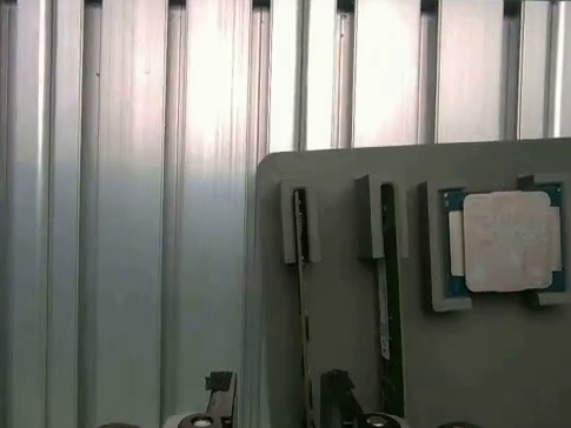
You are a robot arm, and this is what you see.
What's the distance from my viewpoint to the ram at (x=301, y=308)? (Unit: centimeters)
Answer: 19.9 cm
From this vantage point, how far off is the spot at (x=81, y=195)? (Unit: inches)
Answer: 8.5 in
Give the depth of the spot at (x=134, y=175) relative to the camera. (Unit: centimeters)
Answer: 21.8 cm
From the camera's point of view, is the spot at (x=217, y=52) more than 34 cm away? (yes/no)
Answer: No
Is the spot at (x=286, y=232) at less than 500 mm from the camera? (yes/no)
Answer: Yes
